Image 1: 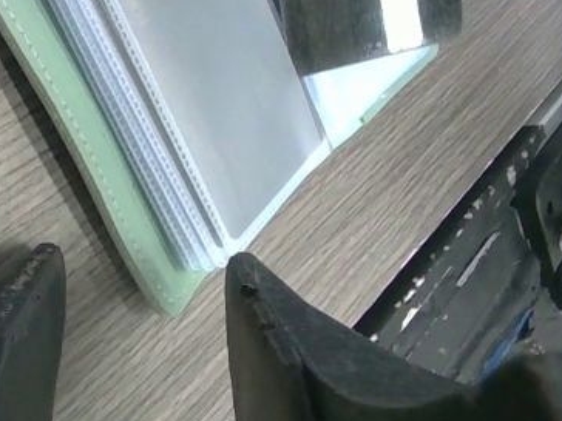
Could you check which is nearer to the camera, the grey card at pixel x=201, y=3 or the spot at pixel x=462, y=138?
The grey card at pixel x=201, y=3.
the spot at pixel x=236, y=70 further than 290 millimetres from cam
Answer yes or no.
No.
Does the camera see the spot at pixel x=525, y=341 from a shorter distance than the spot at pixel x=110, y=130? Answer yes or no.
No.
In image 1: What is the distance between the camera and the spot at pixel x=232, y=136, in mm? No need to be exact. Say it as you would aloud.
One hundred sixty-seven millimetres.
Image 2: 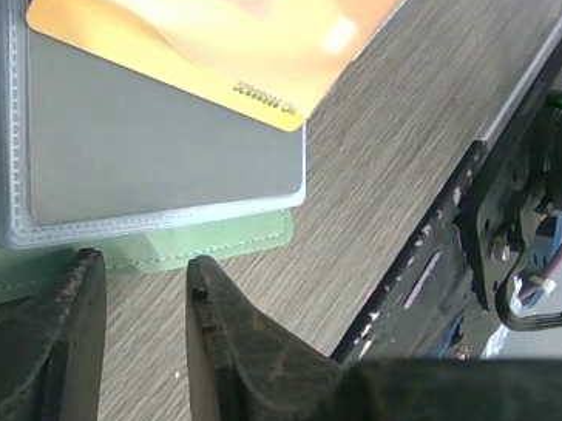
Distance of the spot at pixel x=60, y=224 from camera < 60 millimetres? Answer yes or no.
No.
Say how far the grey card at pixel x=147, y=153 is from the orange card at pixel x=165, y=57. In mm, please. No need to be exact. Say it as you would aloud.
Twenty-one millimetres.
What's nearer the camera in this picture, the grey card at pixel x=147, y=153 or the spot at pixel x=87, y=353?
The spot at pixel x=87, y=353.
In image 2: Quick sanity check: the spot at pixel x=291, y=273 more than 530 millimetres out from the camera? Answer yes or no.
No.
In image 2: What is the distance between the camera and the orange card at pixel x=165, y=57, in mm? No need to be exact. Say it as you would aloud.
One hundred thirty-five millimetres.
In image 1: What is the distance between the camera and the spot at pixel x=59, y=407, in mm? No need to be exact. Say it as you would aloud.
One hundred forty-eight millimetres.
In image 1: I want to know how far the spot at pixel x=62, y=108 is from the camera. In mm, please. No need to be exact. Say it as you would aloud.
One hundred thirty-seven millimetres.
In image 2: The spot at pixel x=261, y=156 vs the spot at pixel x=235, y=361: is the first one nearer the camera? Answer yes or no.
No.
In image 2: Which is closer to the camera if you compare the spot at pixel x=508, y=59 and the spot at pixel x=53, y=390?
The spot at pixel x=53, y=390.
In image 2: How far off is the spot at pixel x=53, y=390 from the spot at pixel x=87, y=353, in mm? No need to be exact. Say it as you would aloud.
Thirty-one millimetres.
